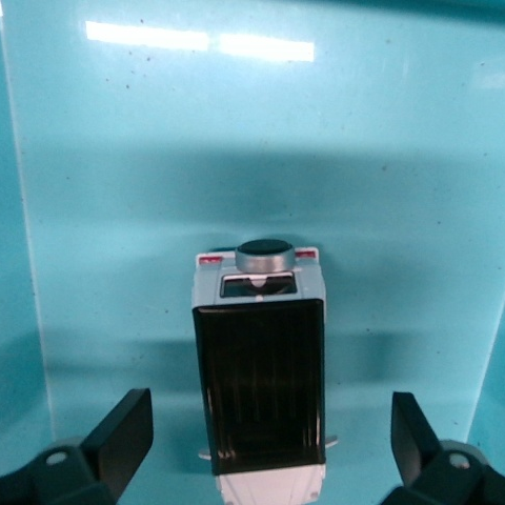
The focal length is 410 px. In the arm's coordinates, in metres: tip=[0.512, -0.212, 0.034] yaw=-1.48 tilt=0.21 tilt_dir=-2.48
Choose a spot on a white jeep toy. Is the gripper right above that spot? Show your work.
White jeep toy: at (262, 367)
Where the gripper would land: (275, 402)
Error right in the picture: about -0.006 m
Error up in the picture: about 0.027 m
Picture right, in the arm's axes = (cos(yaw), sin(yaw)) = (cos(-1.48), sin(-1.48)) = (0.091, -0.996)
Picture up, in the arm's axes = (-sin(yaw), cos(yaw)) = (0.996, 0.091)
Move = error right * picture right + error up * picture up = -0.006 * (0.091, -0.996) + 0.027 * (0.996, 0.091) = (0.026, 0.008) m
Target = tip + move = (0.512, -0.212) + (0.026, 0.008) = (0.538, -0.204) m
Length of the move = sqrt(0.026^2 + 0.008^2) = 0.027 m
Lined up (within 0.02 m)? 0.027 >= 0.02, so no
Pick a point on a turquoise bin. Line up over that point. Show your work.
Turquoise bin: at (279, 137)
Where the gripper would land: (275, 402)
Error right in the picture: about 0.006 m
Error up in the picture: about 0.102 m
Picture right, in the arm's axes = (cos(yaw), sin(yaw)) = (cos(-1.48), sin(-1.48)) = (0.091, -0.996)
Picture up, in the arm's axes = (-sin(yaw), cos(yaw)) = (0.996, 0.091)
Move = error right * picture right + error up * picture up = 0.006 * (0.091, -0.996) + 0.102 * (0.996, 0.091) = (0.102, 0.003) m
Target = tip + move = (0.512, -0.212) + (0.102, 0.003) = (0.614, -0.209) m
Length of the move = sqrt(0.102^2 + 0.003^2) = 0.102 m
Already lined up (within 0.02 m)? 0.102 >= 0.02, so no
